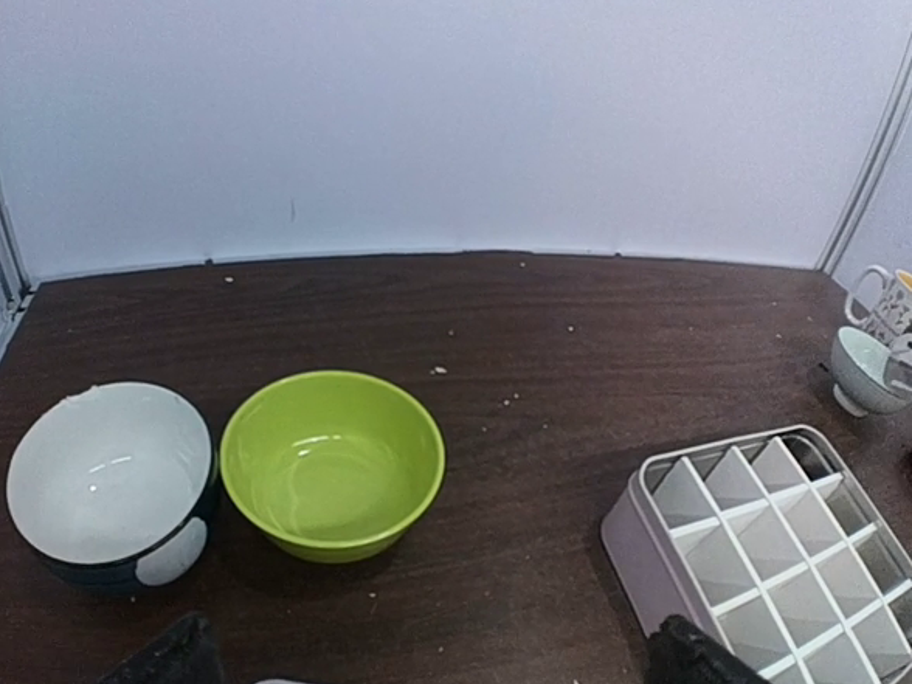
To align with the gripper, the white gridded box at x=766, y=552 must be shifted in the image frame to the left.
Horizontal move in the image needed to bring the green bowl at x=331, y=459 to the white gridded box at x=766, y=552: right.
